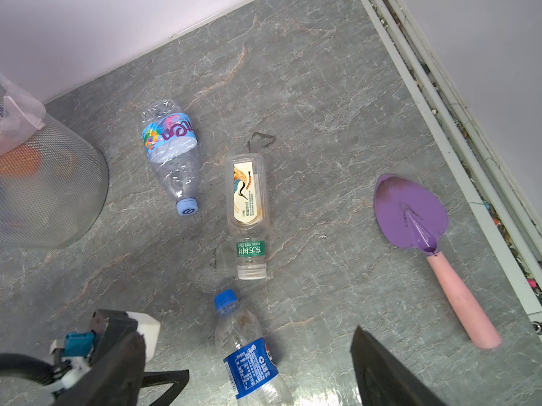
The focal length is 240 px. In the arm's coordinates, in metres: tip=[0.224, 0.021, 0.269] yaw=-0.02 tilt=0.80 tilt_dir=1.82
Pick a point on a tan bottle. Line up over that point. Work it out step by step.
Tan bottle: pixel (248, 208)
Where the gripper would land: (294, 306)
Gap right in the picture ~ -0.052 m
Gap up in the picture ~ 0.118 m
Picture right, in the arm's axes = (cos(yaw), sin(yaw)) = (cos(-0.02), sin(-0.02)) = (1.000, -0.020)
Picture up, in the arm's axes = (-sin(yaw), cos(yaw)) = (0.020, 1.000)
Move = gap right * picture right + gap up * picture up = -0.052 * (1.000, -0.020) + 0.118 * (0.020, 1.000) = (-0.050, 0.119) m
Target = tip + move = (0.224, 0.021) + (-0.050, 0.119) = (0.174, 0.140) m
Length of the move = sqrt((-0.050)**2 + 0.119**2) = 0.129 m
Already lined up (within 0.02 m)? 0.129 >= 0.02, so no
